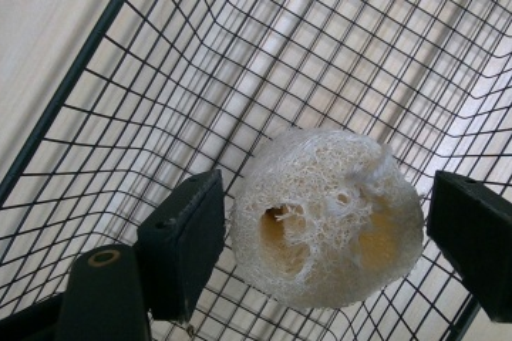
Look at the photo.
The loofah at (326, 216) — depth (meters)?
Around 0.093 meters.

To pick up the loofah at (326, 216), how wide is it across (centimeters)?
About 5.6 centimeters.

